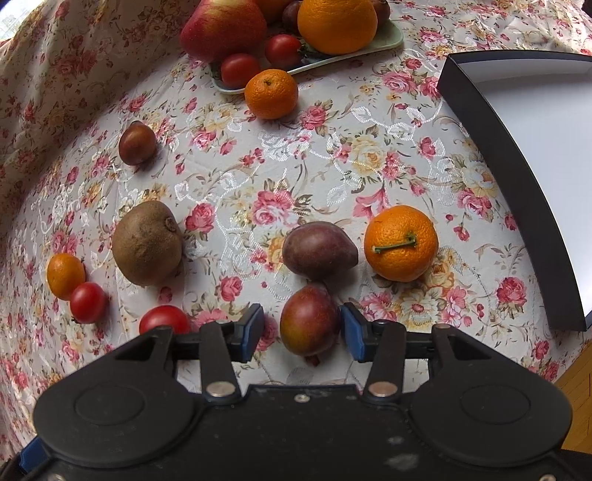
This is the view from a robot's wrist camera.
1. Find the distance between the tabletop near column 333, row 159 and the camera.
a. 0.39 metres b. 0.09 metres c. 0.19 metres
c
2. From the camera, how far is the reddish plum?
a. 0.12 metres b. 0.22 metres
a
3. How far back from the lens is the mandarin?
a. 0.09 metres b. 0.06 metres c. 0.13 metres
c
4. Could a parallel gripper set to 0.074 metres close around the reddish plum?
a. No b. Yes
b
